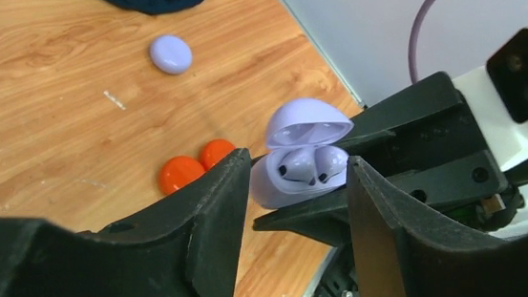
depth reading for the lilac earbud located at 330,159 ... 16.3 cm
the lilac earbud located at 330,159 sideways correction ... 1.5 cm to the right
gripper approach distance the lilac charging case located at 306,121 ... 1.4 cm
